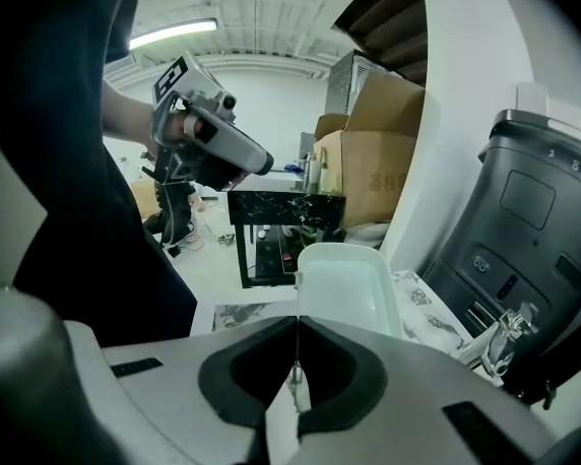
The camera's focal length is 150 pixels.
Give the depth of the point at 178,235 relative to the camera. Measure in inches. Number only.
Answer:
65.3
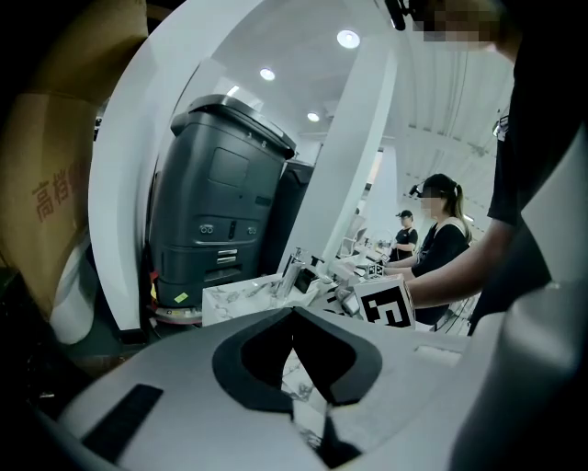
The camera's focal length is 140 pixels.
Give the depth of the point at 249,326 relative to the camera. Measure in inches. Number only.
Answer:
2.9
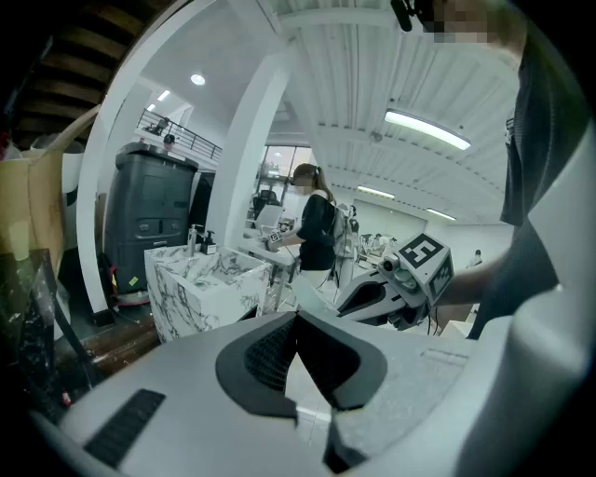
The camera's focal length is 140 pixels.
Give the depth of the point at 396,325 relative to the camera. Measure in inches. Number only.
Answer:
7.0
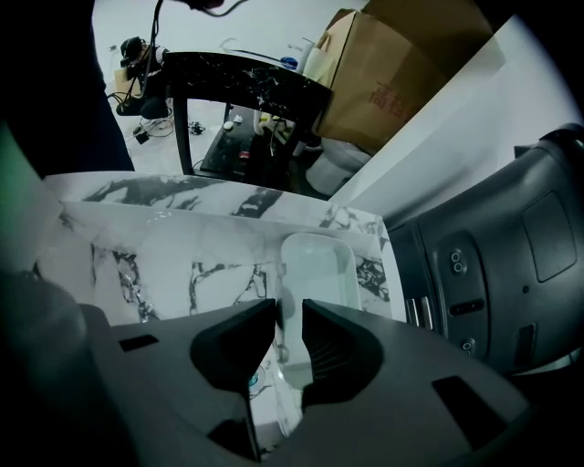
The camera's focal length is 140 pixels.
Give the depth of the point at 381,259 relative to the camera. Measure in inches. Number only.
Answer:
5.0
